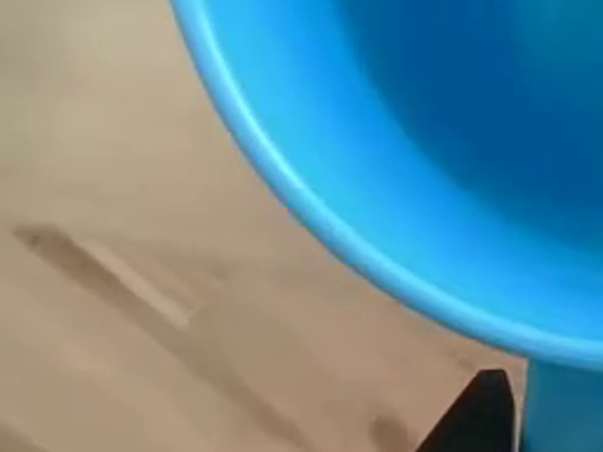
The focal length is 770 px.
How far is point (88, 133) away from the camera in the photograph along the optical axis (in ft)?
0.691

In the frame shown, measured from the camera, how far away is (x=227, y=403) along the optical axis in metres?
0.370

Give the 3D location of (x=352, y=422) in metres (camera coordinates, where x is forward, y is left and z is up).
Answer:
(0.351, -0.023, -0.090)

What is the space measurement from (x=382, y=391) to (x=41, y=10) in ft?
0.686

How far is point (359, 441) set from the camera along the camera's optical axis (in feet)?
1.149

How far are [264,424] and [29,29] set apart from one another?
0.212m

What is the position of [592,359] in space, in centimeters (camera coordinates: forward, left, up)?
(6.2, -2.5, -1.1)

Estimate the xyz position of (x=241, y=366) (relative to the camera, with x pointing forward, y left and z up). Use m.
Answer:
(0.367, 0.026, -0.065)

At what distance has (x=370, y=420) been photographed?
1.141 ft

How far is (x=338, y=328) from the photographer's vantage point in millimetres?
350

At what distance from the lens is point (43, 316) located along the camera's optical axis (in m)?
0.398

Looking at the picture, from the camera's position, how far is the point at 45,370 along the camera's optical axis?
39.9 centimetres

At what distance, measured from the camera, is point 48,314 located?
0.397 meters

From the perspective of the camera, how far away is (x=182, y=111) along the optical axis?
0.202m

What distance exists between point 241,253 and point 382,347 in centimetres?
16.0

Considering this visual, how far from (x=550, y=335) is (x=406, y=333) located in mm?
281

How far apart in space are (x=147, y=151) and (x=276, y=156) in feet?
0.452
